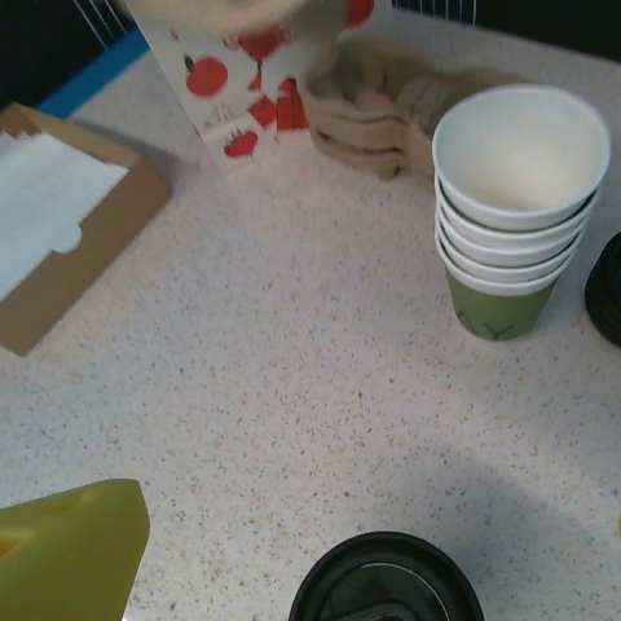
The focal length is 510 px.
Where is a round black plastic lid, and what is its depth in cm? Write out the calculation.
Position in the image: (386, 585)
Edge pixels: (305, 576), (465, 576)
Span in the image = 465 - 305 = 160 px
Physical span ≈ 7.3 cm
Depth = focal length × physical span / span in the image = 510 × 7.3 / 160 = 23.3 cm
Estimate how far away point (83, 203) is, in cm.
51.8
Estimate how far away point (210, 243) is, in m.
0.488
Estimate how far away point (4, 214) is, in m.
0.527
